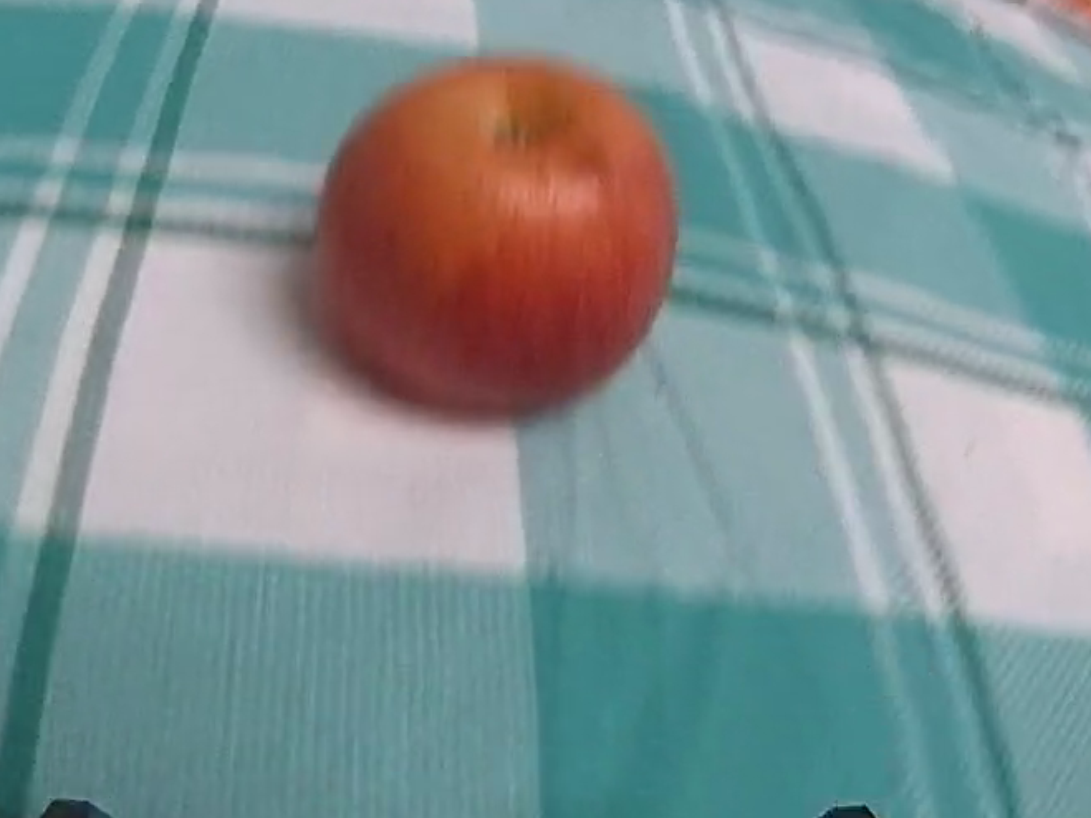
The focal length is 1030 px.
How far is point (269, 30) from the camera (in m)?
0.261
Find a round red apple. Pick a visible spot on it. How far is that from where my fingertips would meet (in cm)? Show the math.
Where the fingertips would meet: at (451, 811), depth ~ 13.1 cm
Round red apple: at (494, 234), depth ~ 15.8 cm
Forward = object depth - fingertip depth = 15.8 - 13.1 = 2.7 cm
Right of the fingertips ~ 0.7 cm
Down from the fingertips ~ -8.4 cm
Total distance = sqrt(forward**2 + right**2 + down**2) = sqrt(2.7**2 + 0.7**2 + (-8.4)**2) = 8.9 cm
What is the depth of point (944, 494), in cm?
21.5
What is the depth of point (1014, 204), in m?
0.314
